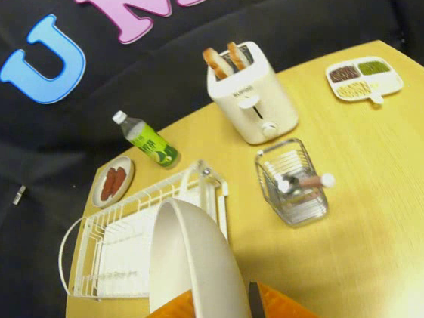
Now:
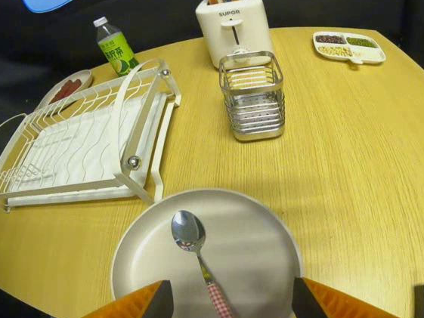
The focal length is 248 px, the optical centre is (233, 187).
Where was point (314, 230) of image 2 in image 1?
[365, 291]
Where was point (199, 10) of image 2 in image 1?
[212, 91]
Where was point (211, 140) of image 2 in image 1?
[267, 228]
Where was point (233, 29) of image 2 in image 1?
[253, 108]
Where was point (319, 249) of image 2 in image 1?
[369, 305]
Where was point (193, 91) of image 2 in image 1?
[236, 174]
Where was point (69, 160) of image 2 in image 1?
[145, 257]
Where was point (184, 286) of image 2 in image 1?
out of view
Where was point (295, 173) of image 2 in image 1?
[347, 248]
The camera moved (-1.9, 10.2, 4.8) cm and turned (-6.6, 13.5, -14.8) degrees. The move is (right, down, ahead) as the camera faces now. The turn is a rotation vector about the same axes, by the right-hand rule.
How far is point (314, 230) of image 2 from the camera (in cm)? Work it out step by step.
Match in image 1: (365, 291)
Lens distortion: too large to triangulate
Depth ≈ 24.0 cm
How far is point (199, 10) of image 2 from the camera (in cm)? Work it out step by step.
Match in image 1: (212, 91)
Lens distortion: too large to triangulate
Depth ≈ 31.4 cm
